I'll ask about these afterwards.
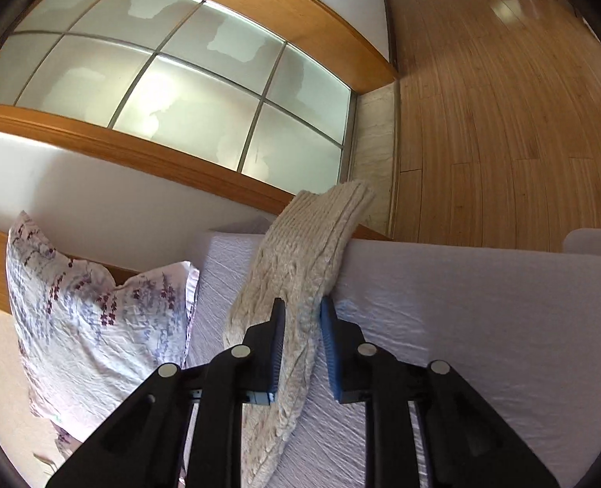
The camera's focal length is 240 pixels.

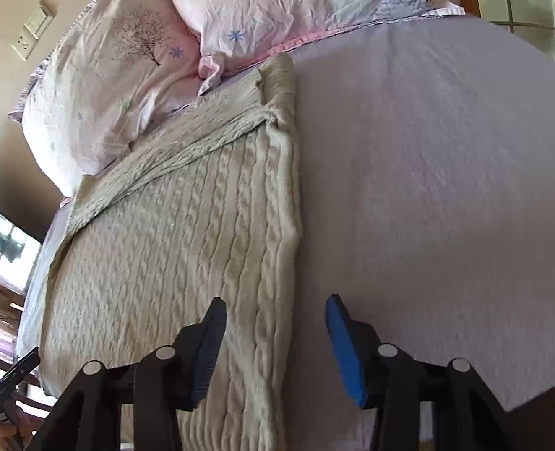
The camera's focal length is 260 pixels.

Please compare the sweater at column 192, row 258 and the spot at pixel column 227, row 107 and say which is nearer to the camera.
The sweater at column 192, row 258
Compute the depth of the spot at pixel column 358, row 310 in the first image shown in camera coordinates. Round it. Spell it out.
Twelve centimetres
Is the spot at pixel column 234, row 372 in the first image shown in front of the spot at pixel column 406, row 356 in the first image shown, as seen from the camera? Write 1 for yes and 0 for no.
1
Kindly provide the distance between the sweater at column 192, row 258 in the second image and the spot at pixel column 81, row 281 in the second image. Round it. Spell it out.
Twenty-three centimetres
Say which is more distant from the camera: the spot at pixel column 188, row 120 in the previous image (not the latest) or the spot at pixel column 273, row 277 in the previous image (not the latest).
The spot at pixel column 188, row 120 in the previous image (not the latest)
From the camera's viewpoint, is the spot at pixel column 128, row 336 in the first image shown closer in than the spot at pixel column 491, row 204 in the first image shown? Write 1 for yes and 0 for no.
1
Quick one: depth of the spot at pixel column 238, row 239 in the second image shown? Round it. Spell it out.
Seventeen centimetres
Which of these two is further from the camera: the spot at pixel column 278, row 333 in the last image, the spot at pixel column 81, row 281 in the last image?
The spot at pixel column 81, row 281 in the last image
